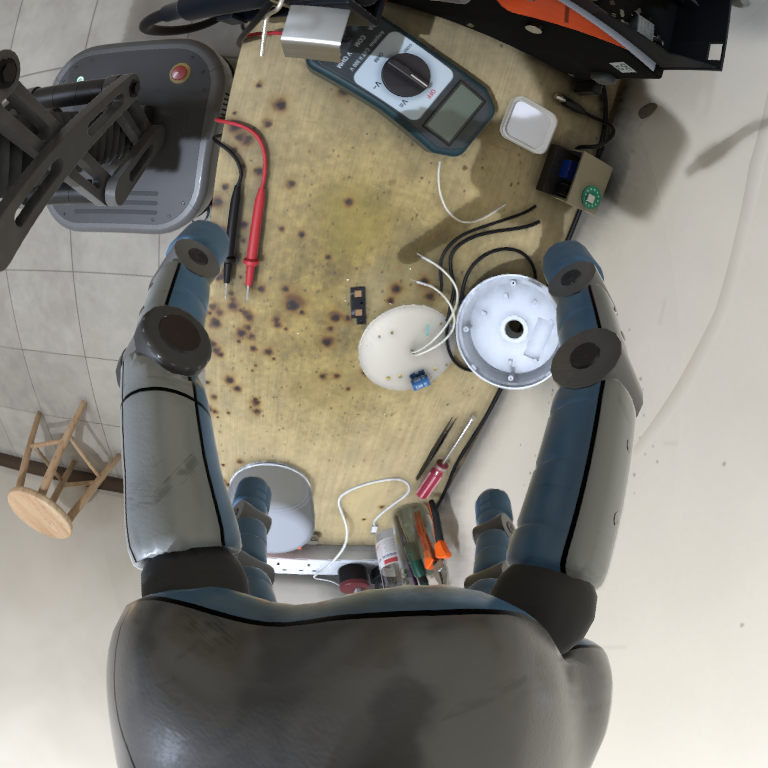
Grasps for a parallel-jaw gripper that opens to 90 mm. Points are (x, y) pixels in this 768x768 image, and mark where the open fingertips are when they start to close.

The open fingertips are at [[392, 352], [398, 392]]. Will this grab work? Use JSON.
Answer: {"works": false, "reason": "misses"}

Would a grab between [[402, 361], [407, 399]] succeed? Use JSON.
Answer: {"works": false, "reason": "slips"}

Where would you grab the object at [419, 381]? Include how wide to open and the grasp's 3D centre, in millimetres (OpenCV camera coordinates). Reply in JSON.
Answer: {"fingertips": [[420, 391], [421, 364]], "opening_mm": 36, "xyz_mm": [40, -6, 403]}

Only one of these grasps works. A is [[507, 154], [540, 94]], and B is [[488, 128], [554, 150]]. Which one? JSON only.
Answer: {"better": "A", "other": "blocked"}

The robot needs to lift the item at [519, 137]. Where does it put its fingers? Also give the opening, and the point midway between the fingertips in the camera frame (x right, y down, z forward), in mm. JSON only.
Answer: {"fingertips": [[519, 158], [534, 91]], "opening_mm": 67, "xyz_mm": [124, -225, 258]}

